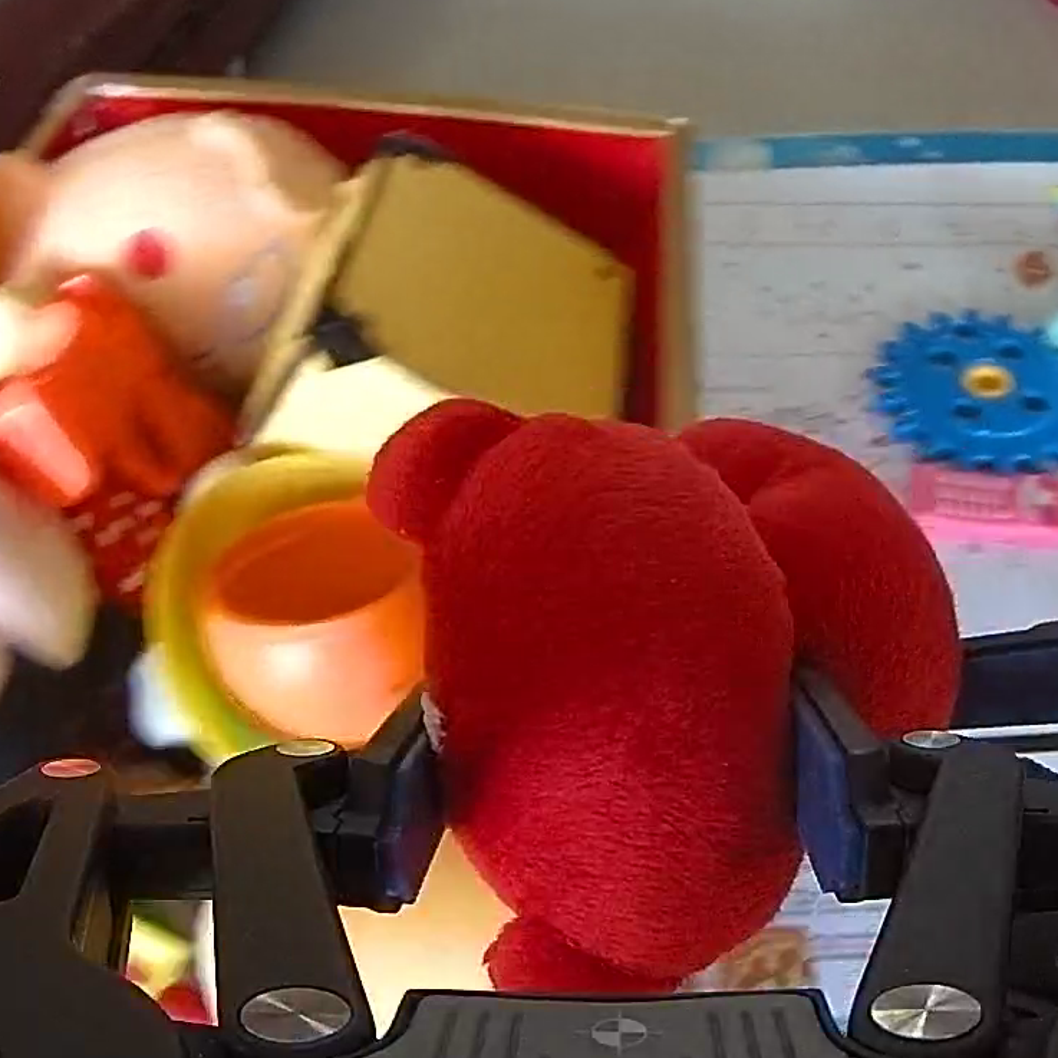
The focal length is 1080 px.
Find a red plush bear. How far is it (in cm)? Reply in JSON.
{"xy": [639, 663], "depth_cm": 11.7}
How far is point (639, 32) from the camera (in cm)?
182.7
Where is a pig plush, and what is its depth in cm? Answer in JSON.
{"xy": [164, 231], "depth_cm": 31.0}
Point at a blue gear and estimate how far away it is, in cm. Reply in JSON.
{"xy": [982, 388], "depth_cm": 54.4}
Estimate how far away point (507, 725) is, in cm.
11.9
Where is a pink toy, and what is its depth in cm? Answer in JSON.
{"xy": [999, 503], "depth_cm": 49.6}
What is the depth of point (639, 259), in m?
0.416
